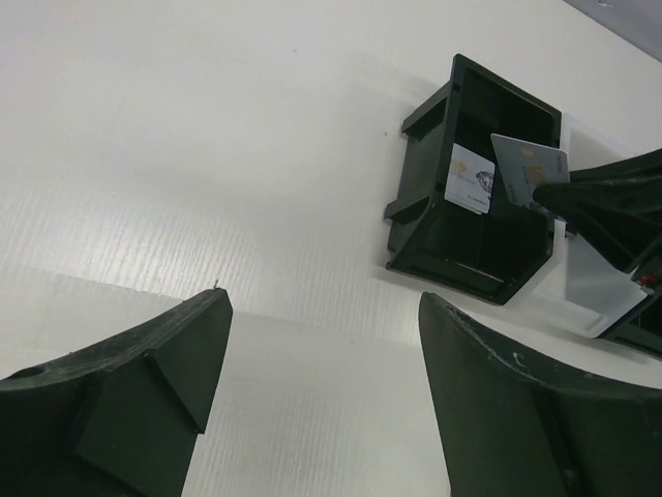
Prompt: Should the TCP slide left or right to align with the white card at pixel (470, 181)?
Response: right

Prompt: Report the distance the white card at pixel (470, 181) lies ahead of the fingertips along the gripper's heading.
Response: 8.9 in

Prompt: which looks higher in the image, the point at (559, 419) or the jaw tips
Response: the jaw tips

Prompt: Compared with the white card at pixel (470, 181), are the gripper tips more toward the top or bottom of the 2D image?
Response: bottom

